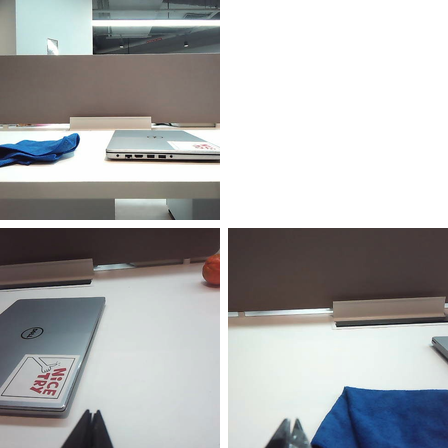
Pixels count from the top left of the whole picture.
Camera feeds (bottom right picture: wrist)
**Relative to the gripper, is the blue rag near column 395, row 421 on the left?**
no

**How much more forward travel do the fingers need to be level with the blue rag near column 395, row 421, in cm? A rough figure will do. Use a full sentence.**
Counting only the direction the gripper points, the blue rag near column 395, row 421 is ahead of the jaw tips by 16 cm.

